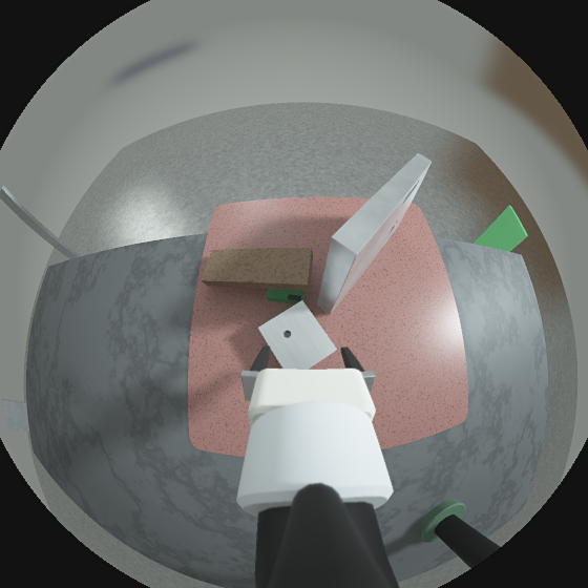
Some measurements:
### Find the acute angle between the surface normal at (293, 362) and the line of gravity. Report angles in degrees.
0

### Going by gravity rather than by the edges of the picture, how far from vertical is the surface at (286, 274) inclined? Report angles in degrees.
81

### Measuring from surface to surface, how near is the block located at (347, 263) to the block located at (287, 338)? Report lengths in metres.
0.019

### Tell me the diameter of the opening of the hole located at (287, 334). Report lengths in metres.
0.009

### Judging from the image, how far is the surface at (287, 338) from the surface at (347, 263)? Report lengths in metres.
0.113

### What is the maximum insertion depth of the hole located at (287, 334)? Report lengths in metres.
0.014

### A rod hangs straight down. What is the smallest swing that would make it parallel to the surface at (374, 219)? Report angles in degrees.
90

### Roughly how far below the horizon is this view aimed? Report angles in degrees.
68

